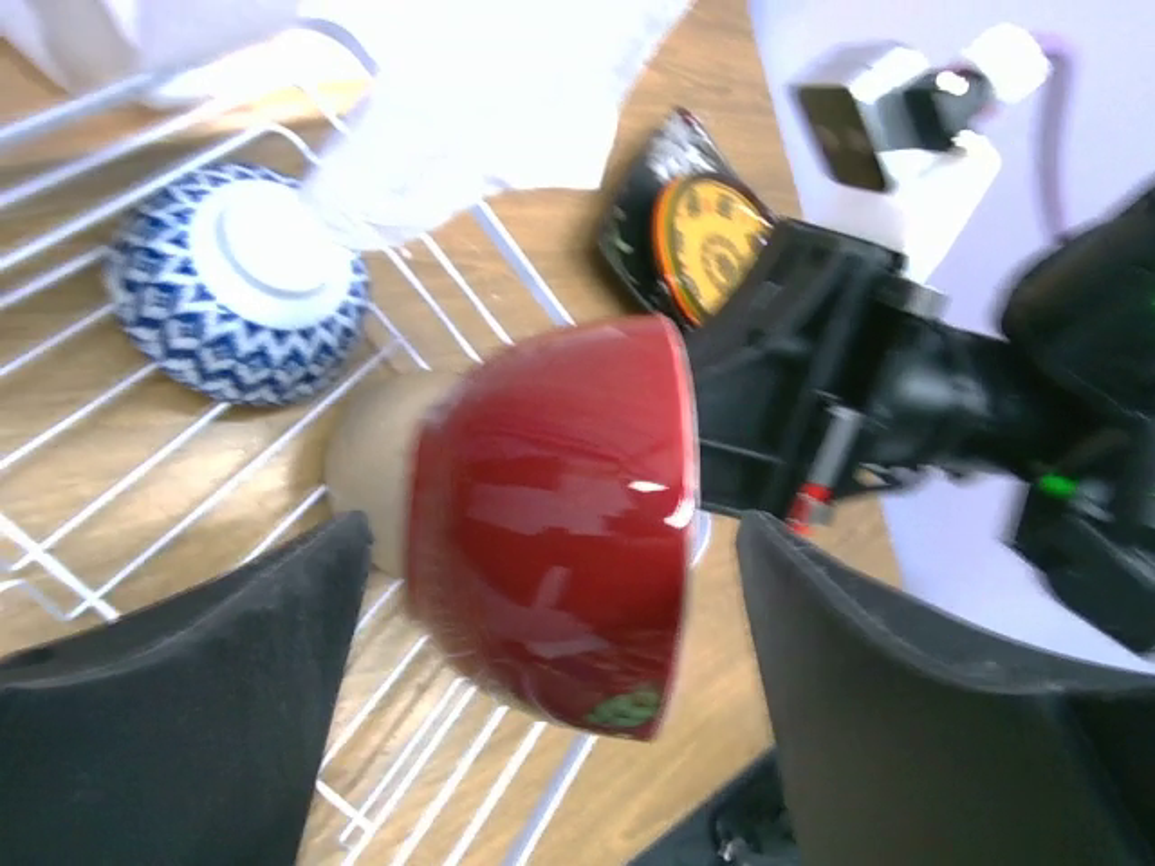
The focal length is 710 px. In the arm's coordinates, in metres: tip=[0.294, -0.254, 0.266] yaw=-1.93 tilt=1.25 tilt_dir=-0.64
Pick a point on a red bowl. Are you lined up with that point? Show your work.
Red bowl: pixel (554, 504)
Going straight down, the gripper lands at: (552, 530)
Error right in the image ~ -0.005 m
Error up in the image ~ 0.004 m
Image right, in the arm's axes = (cos(yaw), sin(yaw)) = (cos(-1.93), sin(-1.93)) = (-0.352, -0.936)
Image up, in the arm's axes = (-sin(yaw), cos(yaw)) = (0.936, -0.352)
Move = error right * image right + error up * image up = -0.005 * (-0.352, -0.936) + 0.004 * (0.936, -0.352) = (0.006, 0.003) m
Target = tip + move = (0.294, -0.254) + (0.006, 0.003) = (0.300, -0.251) m
Length of the move = sqrt(0.006**2 + 0.003**2) = 0.007 m
Lined up (within 0.02 m)? 0.007 < 0.02, so yes
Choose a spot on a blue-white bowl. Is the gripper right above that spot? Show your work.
Blue-white bowl: pixel (230, 284)
Going straight down, the gripper lands at: (552, 530)
Error right in the image ~ -0.032 m
Error up in the image ~ 0.120 m
Image right, in the arm's axes = (cos(yaw), sin(yaw)) = (cos(-1.93), sin(-1.93)) = (-0.352, -0.936)
Image up, in the arm's axes = (-sin(yaw), cos(yaw)) = (0.936, -0.352)
Move = error right * image right + error up * image up = -0.032 * (-0.352, -0.936) + 0.120 * (0.936, -0.352) = (0.124, -0.012) m
Target = tip + move = (0.294, -0.254) + (0.124, -0.012) = (0.418, -0.266) m
Length of the move = sqrt(0.124**2 + (-0.012)**2) = 0.125 m
Lined up (within 0.02 m)? 0.125 >= 0.02, so no
